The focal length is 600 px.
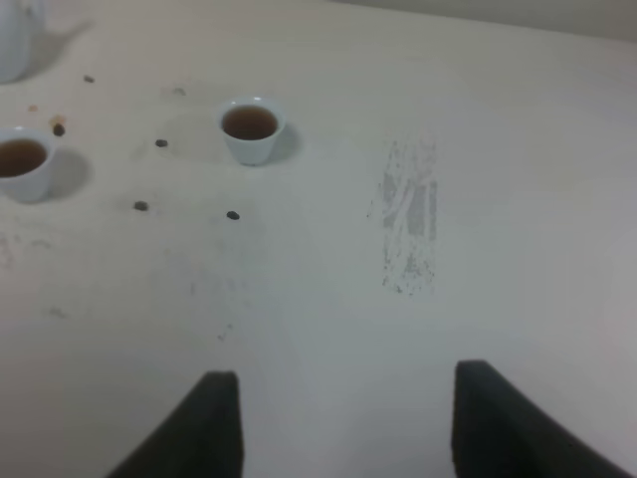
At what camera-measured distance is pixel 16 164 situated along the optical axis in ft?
1.451

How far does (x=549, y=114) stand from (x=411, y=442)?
338 millimetres

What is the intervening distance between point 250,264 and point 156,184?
0.359 feet

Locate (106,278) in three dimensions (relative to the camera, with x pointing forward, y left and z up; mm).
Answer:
(412, 143, -24)

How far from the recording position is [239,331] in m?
0.389

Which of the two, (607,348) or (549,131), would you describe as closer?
(607,348)

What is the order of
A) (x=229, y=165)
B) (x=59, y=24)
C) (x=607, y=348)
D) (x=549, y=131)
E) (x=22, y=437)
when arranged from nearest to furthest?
1. (x=22, y=437)
2. (x=607, y=348)
3. (x=229, y=165)
4. (x=549, y=131)
5. (x=59, y=24)

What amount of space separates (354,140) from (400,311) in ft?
0.570

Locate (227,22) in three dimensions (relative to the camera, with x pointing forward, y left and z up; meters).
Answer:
(0.622, 0.091, 0.227)

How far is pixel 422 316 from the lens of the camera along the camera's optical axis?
40.0cm

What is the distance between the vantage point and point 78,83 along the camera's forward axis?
54.8 cm

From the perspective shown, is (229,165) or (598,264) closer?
(598,264)

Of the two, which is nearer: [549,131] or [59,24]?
[549,131]

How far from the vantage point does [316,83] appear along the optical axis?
1.839 ft

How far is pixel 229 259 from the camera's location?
426 millimetres

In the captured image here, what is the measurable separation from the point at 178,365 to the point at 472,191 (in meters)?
0.261

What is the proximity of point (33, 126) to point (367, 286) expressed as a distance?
31.5cm

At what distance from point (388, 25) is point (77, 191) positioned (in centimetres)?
35.8

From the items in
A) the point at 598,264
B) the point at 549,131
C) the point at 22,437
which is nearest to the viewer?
the point at 22,437

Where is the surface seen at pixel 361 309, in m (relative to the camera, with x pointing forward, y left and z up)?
(0.402, -0.031, -0.044)

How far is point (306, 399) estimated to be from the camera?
36.0 centimetres

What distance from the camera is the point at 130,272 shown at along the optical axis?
416 mm

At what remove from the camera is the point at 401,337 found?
0.389 metres
